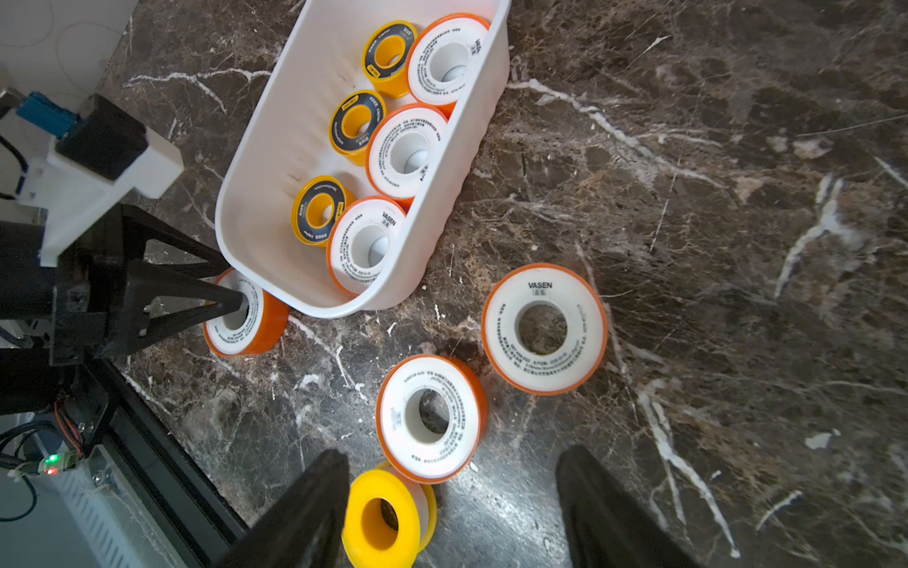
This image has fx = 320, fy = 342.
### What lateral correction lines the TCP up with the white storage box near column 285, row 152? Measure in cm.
14.0 cm left.

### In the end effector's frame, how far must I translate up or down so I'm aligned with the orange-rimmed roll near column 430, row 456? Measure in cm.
9.0 cm down.

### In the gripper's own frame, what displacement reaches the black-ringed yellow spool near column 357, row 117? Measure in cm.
8.4 cm left, 8.4 cm up and 24.0 cm forward.

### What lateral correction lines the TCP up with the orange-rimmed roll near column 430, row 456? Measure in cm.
1.5 cm left.

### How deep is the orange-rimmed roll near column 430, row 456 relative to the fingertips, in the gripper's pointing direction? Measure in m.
Around 0.068 m.

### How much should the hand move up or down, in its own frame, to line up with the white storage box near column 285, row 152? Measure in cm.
6.0 cm up.

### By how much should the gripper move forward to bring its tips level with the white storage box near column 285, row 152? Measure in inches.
Around 8.5 in.

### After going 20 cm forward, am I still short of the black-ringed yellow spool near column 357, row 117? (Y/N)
Y.

